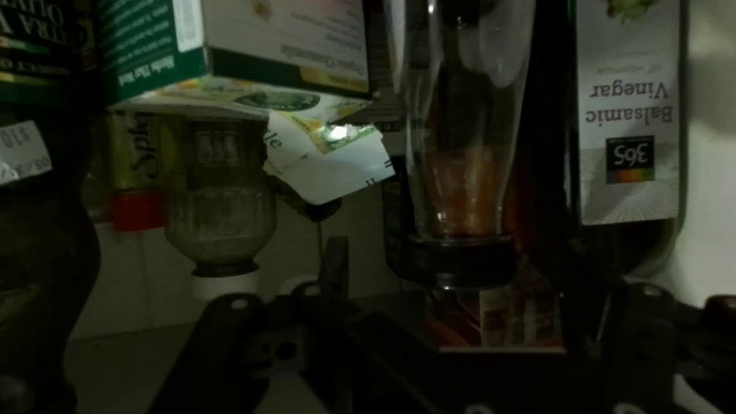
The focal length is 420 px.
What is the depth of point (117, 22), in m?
0.139
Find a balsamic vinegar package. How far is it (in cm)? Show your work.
Location: (624, 157)
Edge pixels: (577, 137), (680, 137)
Size in the image = 680 - 577 = 103 px
Physical size: about 4.5 cm
Depth = focal length * physical size / size in the image = 420 * 4.5 / 103 = 18.3 cm
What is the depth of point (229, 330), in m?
0.098
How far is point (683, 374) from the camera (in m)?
0.117
